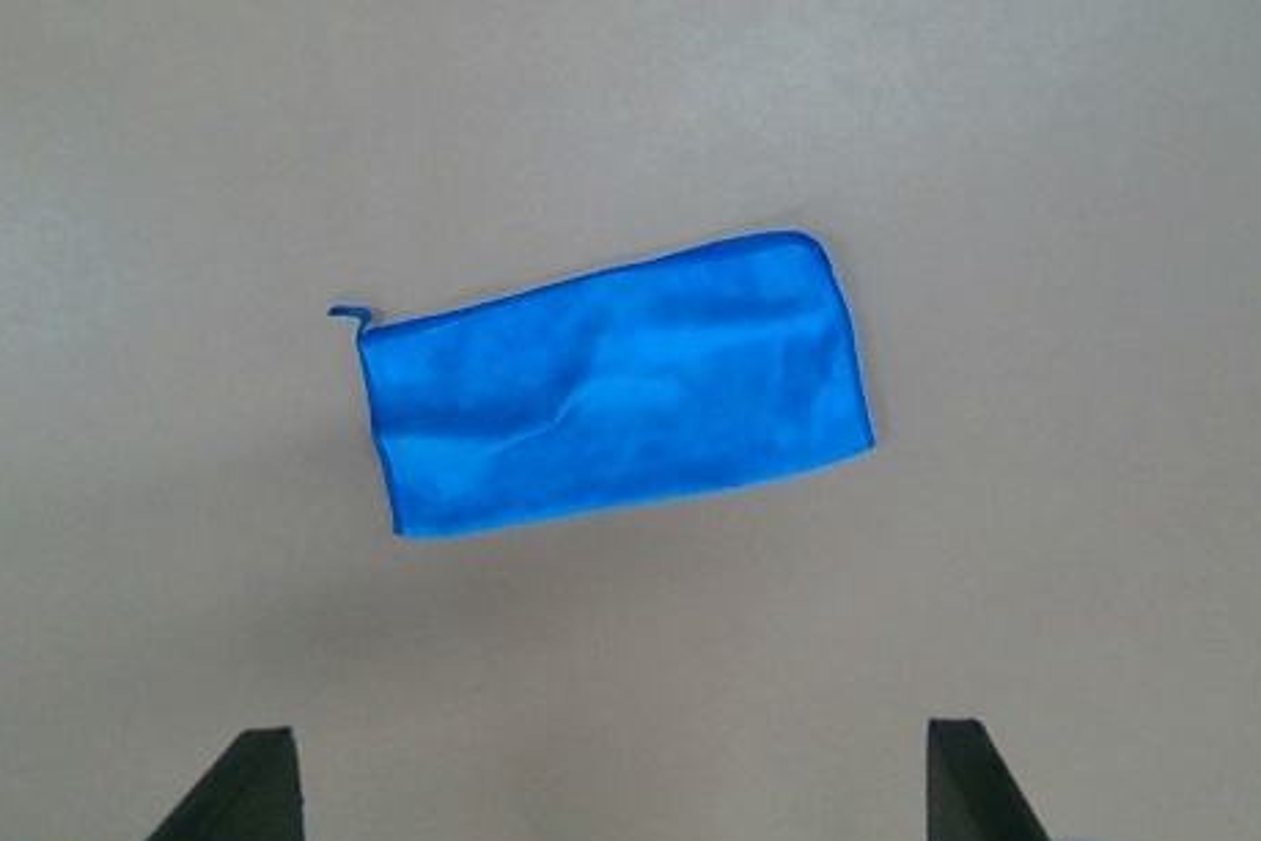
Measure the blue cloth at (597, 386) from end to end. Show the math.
Real size ≈ 29.4 cm
Endpoints: (373, 426), (851, 341)
Apparent size = sqrt((851 - 373)^2 + (426 - 341)^2) = 485 px
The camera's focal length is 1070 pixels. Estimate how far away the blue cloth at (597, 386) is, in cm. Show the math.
Distance from the camera = focal length * real size / apparent size = 1070 * 29.4 / 485 = 64.9 cm
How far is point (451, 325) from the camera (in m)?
0.64
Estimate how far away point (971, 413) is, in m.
0.65
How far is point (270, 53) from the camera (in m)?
0.62
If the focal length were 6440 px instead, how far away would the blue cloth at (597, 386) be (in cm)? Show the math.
Distance from the camera = focal length * real size / apparent size = 6440 * 29.4 / 485 = 390.4 cm
